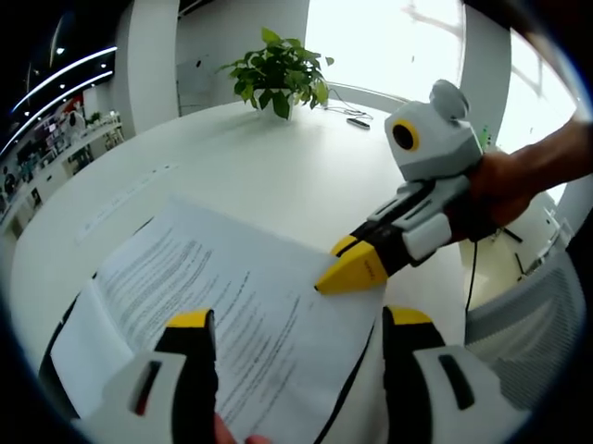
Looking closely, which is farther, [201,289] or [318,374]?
[201,289]

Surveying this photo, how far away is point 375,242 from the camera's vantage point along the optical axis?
116mm

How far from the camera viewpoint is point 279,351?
129mm

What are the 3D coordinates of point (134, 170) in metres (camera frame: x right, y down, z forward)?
(-0.413, -0.130, 0.350)

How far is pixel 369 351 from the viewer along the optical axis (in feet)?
0.454

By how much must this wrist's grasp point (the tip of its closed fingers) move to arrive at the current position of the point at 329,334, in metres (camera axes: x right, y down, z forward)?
(0.022, 0.034, 0.024)

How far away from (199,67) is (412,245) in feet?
11.116

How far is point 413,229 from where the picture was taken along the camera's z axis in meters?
0.105

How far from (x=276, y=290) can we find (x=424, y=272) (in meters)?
0.184

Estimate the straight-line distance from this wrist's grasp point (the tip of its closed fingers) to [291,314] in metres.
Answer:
0.044

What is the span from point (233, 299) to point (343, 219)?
0.176 m

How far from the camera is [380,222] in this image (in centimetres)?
14.6

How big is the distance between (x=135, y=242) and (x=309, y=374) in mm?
250

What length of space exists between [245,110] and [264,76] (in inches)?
14.09

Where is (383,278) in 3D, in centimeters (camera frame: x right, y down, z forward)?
(5.7, 3.8, 11.9)

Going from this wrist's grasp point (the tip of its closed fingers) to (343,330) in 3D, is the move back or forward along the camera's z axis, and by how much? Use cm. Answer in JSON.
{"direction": "forward", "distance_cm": 2.6}

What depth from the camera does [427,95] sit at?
1422 millimetres

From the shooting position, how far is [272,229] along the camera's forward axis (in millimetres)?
242

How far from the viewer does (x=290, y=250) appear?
0.208 meters

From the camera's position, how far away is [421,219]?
10.4 cm

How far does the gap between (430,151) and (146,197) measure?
1.333ft

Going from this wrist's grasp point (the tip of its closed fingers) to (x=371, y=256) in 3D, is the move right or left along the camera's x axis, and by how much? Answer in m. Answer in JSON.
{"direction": "right", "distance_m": 0.042}

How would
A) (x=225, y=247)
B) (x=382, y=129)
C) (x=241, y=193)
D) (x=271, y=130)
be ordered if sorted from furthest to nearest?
(x=382, y=129)
(x=271, y=130)
(x=241, y=193)
(x=225, y=247)

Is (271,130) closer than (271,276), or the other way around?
(271,276)

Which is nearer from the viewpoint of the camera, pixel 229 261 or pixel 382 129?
pixel 229 261

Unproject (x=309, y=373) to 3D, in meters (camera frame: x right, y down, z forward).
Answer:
(0.009, 0.115, 0.116)

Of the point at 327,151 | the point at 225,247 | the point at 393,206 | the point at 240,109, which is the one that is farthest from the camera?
the point at 240,109
